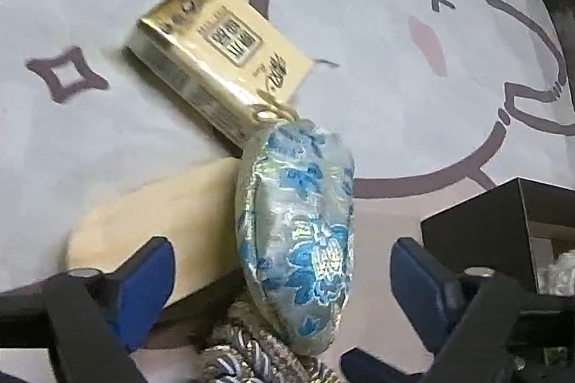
In pixel coordinates where y counts downward from the top row, which of the gold packet at (203, 39) or the blue-flowered brocade pouch at (294, 178) has the smaller y value? The gold packet.
In the camera's view, should the gripper head right or left to get from the gold packet at (203, 39) to the blue-flowered brocade pouch at (294, 178)? Right.
If you index the photo as a matrix with rows counted from the top, does the blue-flowered brocade pouch at (294, 178) sit in a later row than the gold packet at (203, 39)? Yes.
Would the claim 'the blue-flowered brocade pouch at (294, 178) sits to the left of the gold packet at (203, 39) from the camera's view' be accurate? No.
